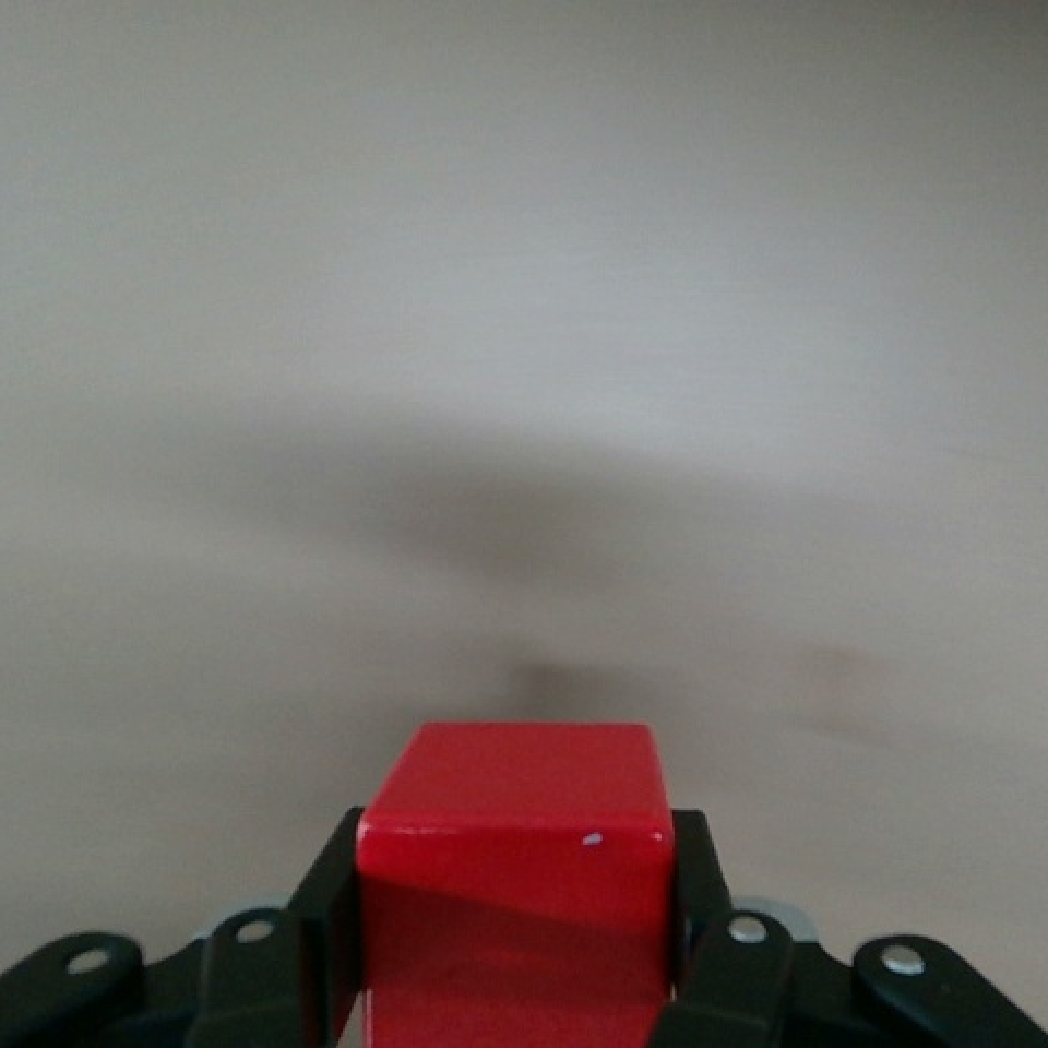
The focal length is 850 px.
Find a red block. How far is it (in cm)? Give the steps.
Location: (514, 841)
Edge pixels: (361, 885), (671, 885)
Size in the image = 671 - 361 = 310 px
Real size ≈ 4.9 cm
Distance from the camera = focal length * real size / size in the image = 850 * 4.9 / 310 = 13.4 cm
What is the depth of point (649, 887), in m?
0.131
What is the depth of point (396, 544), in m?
0.266
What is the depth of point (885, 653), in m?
0.273
